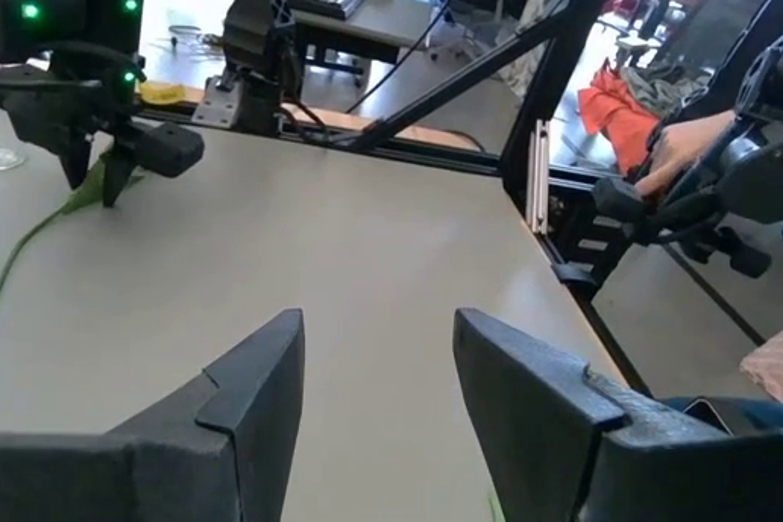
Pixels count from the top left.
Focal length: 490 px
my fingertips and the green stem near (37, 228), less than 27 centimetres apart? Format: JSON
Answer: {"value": false}
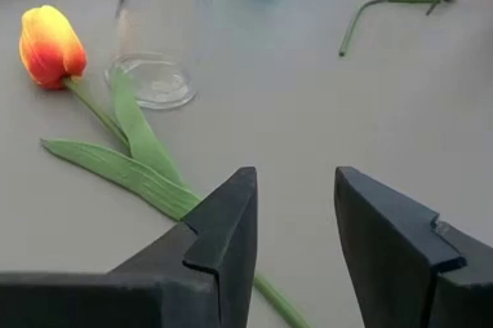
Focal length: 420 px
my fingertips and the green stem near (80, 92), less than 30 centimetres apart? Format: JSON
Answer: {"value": true}
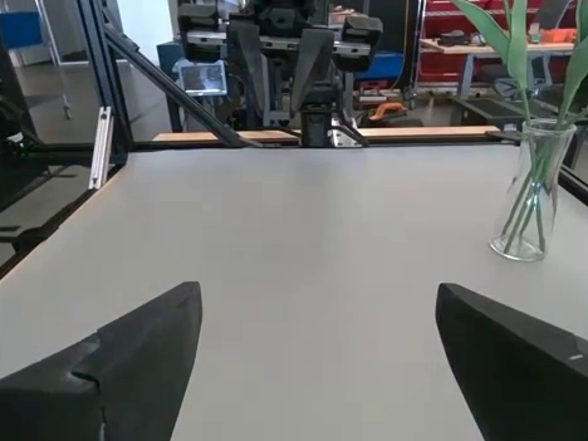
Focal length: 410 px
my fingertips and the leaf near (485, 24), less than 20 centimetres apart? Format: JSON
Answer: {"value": false}
